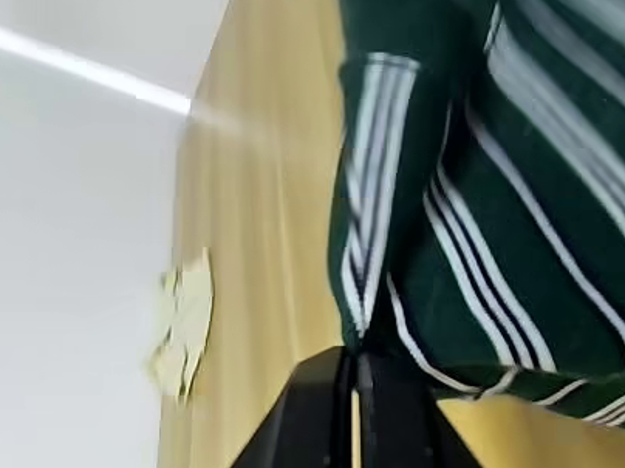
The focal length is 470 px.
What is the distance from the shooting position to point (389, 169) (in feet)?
0.336

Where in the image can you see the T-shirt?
(582, 210)

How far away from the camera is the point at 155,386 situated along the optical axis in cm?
73.9

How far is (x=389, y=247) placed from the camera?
0.321 feet

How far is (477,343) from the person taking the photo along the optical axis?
0.094 meters

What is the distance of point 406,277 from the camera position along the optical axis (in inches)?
3.90

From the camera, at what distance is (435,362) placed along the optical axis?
9.0cm

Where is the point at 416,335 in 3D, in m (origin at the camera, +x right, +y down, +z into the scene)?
(0.021, 0.021, 0.093)

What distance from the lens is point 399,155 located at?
0.339 feet

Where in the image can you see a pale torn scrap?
(183, 326)

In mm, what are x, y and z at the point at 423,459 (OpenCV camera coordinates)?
(15, 31, 60)

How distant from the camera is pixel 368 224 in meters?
0.099
